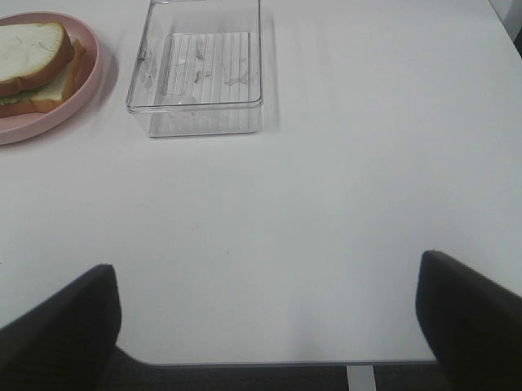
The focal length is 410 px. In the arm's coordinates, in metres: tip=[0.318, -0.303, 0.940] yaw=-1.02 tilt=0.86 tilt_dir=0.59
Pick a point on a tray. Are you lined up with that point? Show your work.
Tray: at (197, 70)
Spot straight below the gripper: (267, 355)
Error right in the image ≈ -0.080 m
Error up in the image ≈ 0.315 m
Image right, in the arm's axes = (cos(yaw), sin(yaw)) = (cos(-1.02), sin(-1.02)) = (0.523, -0.852)
Image up, in the arm's axes = (-sin(yaw), cos(yaw)) = (0.852, 0.523)
Move = error right × image right + error up × image up = -0.080 × (0.523, -0.852) + 0.315 × (0.852, 0.523) = (0.227, 0.233) m
Target = tip + move = (0.318, -0.303) + (0.227, 0.233) = (0.545, -0.070) m
Length of the move = √(0.227² + 0.233²) = 0.325 m
Lined up (within 0.02 m)? 0.325 ≥ 0.02, so no
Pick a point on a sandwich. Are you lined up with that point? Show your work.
Sandwich: at (34, 63)
Spot straight below the gripper: (267, 355)
Error right in the image ≈ -0.238 m
Error up in the image ≈ 0.279 m
Image right, in the arm's axes = (cos(yaw), sin(yaw)) = (cos(-1.02), sin(-1.02)) = (0.523, -0.852)
Image up, in the arm's axes = (-sin(yaw), cos(yaw)) = (0.852, 0.523)
Move = error right × image right + error up × image up = -0.238 × (0.523, -0.852) + 0.279 × (0.852, 0.523) = (0.113, 0.349) m
Target = tip + move = (0.318, -0.303) + (0.113, 0.349) = (0.431, 0.046) m
Length of the move = √(0.113² + 0.349²) = 0.367 m
Lined up (within 0.02 m)? 0.367 ≥ 0.02, so no
